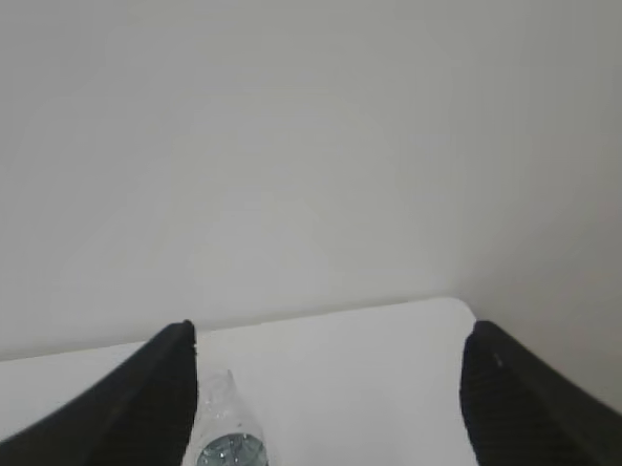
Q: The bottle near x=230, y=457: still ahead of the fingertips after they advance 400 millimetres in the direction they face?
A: No.
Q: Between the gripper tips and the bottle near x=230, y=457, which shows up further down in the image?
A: The bottle near x=230, y=457.
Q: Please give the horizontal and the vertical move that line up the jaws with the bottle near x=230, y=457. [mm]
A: left: 69, then down: 242
